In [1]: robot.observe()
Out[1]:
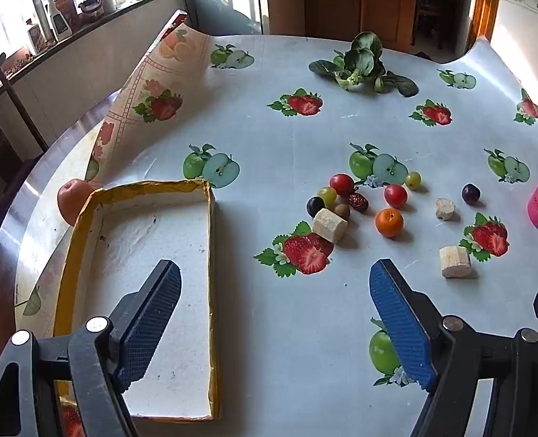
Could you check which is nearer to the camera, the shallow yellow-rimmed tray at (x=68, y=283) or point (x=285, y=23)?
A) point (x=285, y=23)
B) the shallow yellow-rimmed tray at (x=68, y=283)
B
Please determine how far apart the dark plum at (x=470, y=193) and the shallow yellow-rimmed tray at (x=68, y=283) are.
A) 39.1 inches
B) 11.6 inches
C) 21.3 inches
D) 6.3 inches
C
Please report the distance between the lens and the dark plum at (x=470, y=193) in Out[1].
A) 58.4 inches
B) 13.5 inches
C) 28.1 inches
B
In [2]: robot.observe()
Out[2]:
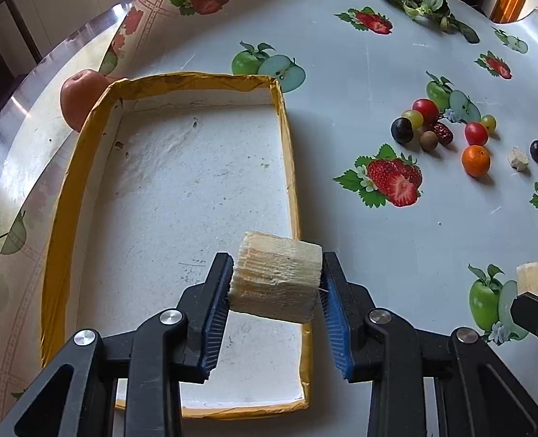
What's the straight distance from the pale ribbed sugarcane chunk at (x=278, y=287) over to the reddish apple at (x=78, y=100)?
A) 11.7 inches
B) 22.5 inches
A
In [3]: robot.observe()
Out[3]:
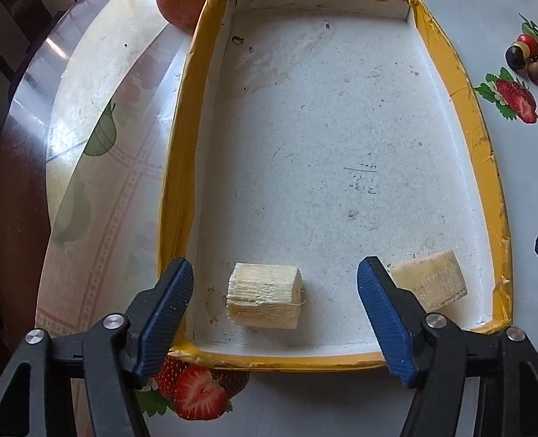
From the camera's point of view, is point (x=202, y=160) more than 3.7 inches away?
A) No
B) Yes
B
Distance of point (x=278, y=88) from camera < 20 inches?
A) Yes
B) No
A
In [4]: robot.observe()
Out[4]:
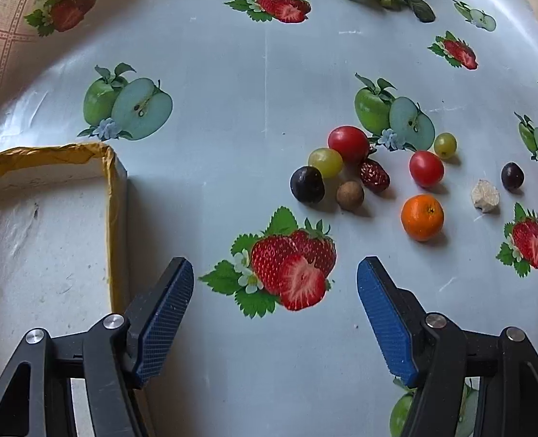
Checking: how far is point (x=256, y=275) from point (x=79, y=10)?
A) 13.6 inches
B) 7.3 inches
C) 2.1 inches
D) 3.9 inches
A
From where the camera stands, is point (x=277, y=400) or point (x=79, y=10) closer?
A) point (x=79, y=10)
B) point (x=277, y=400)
B
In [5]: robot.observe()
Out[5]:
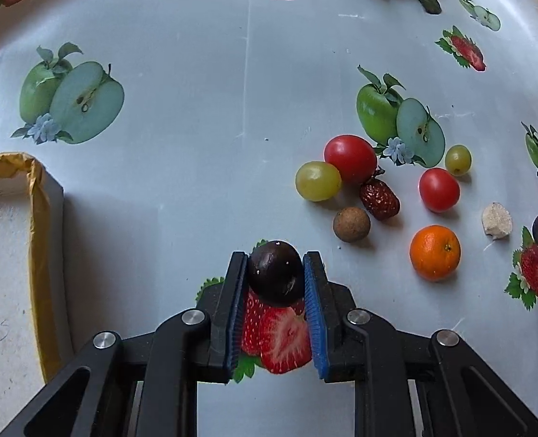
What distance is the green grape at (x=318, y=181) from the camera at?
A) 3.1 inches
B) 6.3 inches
B
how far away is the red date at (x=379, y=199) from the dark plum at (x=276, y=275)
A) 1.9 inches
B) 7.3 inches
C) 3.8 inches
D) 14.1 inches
C
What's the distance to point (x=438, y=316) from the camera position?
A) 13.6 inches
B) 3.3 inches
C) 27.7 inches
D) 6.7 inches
D
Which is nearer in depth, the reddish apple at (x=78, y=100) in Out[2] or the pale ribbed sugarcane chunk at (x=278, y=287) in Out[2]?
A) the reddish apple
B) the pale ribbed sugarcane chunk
B
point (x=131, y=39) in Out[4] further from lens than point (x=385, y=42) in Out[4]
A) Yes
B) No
B
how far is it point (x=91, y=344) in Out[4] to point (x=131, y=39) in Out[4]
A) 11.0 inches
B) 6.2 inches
A
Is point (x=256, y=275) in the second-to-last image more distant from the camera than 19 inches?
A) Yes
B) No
B
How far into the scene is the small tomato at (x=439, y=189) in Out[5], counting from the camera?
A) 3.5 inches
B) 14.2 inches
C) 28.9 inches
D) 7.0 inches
D
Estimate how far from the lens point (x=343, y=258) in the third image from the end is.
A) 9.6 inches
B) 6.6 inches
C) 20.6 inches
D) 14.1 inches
B
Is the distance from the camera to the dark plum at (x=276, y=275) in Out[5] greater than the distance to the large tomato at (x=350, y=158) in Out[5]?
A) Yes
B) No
B
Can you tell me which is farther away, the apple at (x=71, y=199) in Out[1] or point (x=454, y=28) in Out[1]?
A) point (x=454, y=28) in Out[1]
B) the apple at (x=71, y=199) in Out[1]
A
